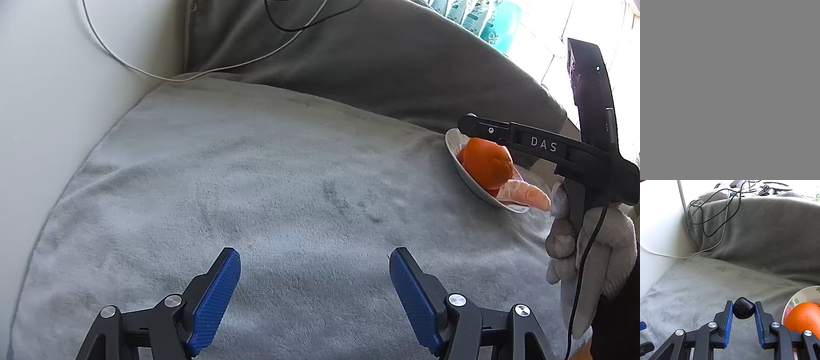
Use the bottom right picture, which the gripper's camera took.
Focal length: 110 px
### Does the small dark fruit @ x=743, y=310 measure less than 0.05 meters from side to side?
yes

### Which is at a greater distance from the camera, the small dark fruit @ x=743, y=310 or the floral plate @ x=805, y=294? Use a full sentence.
Between the floral plate @ x=805, y=294 and the small dark fruit @ x=743, y=310, the one that lies farther from the camera is the floral plate.

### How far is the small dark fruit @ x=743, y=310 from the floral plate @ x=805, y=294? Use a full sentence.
The real-world distance between the small dark fruit @ x=743, y=310 and the floral plate @ x=805, y=294 is approximately 0.155 meters.

